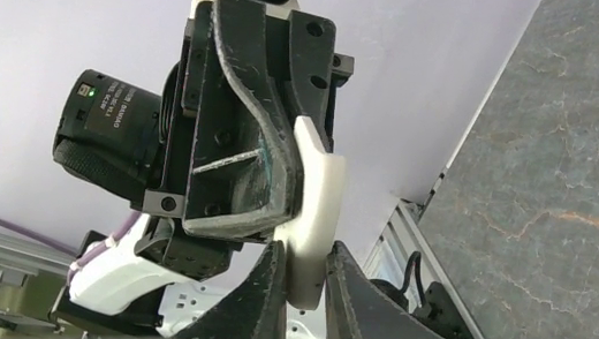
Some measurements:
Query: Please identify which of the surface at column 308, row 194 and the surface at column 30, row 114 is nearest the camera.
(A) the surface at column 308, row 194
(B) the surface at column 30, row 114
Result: A
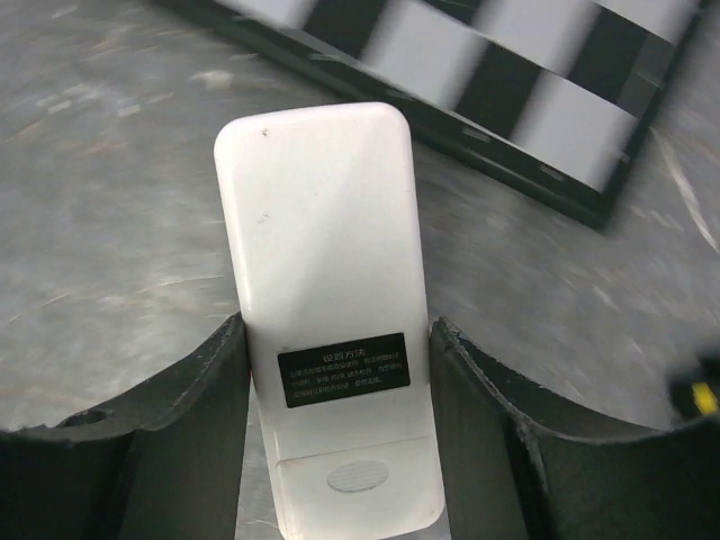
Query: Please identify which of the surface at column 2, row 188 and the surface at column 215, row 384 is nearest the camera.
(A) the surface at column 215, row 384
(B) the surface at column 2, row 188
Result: A
